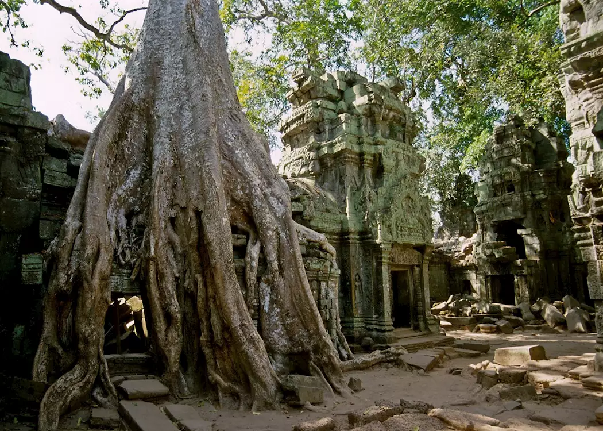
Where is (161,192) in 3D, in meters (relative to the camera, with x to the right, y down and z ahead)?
(-1.69, -0.28, 5.25)

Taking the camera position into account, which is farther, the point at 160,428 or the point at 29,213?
the point at 29,213

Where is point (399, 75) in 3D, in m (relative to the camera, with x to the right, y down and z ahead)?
(3.56, -5.06, 15.71)

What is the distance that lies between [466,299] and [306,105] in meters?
8.90

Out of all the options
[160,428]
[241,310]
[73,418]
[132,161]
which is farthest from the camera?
[132,161]

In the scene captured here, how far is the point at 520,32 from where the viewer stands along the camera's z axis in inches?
587

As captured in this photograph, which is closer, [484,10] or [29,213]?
[29,213]

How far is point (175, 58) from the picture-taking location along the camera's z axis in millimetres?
6340

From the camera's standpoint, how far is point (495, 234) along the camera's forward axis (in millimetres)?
15766

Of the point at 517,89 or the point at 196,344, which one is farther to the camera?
the point at 517,89

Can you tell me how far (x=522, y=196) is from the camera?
14.9 meters

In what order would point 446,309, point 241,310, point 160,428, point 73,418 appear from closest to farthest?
1. point 160,428
2. point 73,418
3. point 241,310
4. point 446,309

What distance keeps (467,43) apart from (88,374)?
1569 centimetres

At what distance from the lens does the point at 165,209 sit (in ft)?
17.1

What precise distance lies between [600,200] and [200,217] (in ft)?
16.5

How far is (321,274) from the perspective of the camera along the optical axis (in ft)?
21.7

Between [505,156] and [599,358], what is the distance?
11608 millimetres

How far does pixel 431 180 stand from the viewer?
20.2 metres

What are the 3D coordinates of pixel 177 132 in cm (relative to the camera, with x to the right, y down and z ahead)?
(-162, -109, 570)

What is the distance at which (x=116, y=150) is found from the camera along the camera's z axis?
562 cm

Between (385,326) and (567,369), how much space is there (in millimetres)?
3321

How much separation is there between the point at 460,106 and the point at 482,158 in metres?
2.33

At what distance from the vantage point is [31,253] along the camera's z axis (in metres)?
4.84
